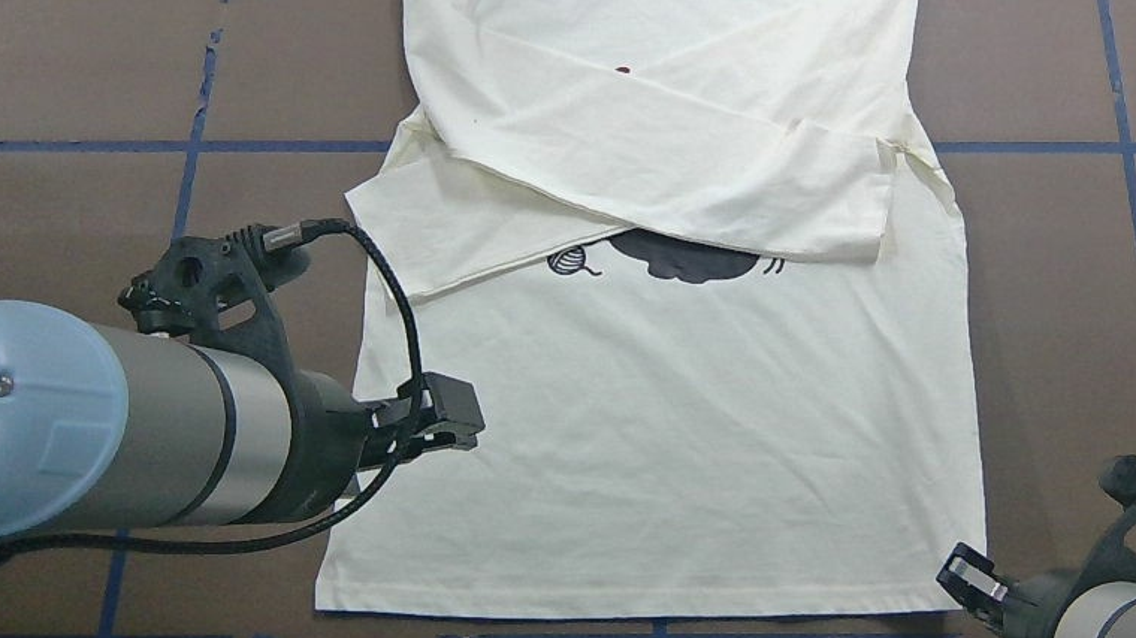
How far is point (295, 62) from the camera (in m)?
0.928
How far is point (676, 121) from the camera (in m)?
0.902
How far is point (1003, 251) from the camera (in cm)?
86.4
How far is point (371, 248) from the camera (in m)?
0.856
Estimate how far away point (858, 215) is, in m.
0.861
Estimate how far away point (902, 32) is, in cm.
92.9
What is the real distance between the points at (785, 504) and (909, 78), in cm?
38.8
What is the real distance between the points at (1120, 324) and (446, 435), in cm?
54.6
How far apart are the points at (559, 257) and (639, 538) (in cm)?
23.5
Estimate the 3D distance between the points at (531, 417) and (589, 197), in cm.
19.0
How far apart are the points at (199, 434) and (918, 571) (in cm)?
53.3
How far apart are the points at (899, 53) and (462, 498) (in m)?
0.527
